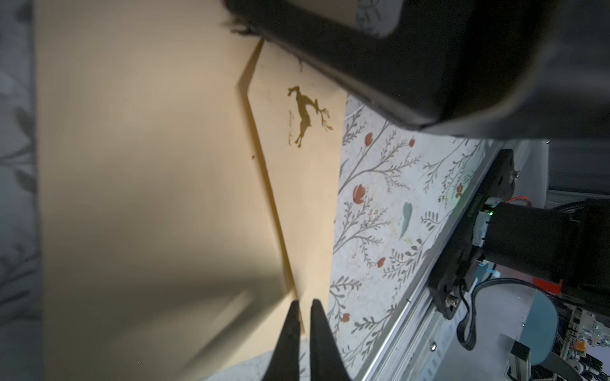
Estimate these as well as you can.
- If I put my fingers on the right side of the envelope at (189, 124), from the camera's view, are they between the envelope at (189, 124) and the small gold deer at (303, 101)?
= yes
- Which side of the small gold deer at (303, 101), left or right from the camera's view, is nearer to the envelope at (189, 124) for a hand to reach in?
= left
